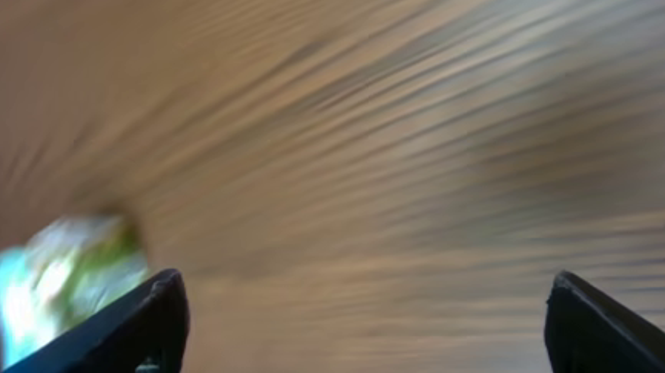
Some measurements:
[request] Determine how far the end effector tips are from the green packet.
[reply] 311 millimeters
